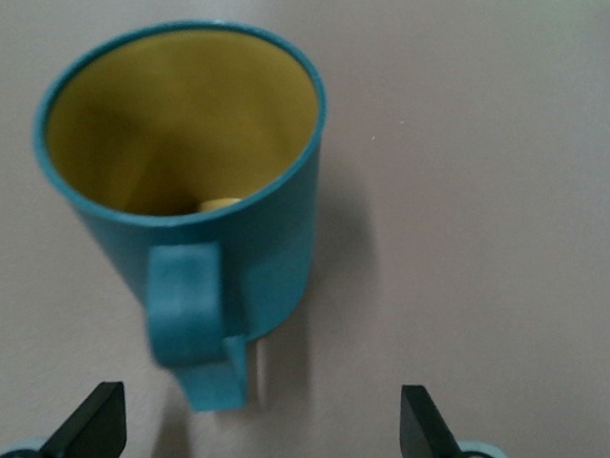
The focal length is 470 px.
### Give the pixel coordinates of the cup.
x=195, y=187

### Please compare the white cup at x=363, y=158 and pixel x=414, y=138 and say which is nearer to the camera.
I don't see any white cup in this image.

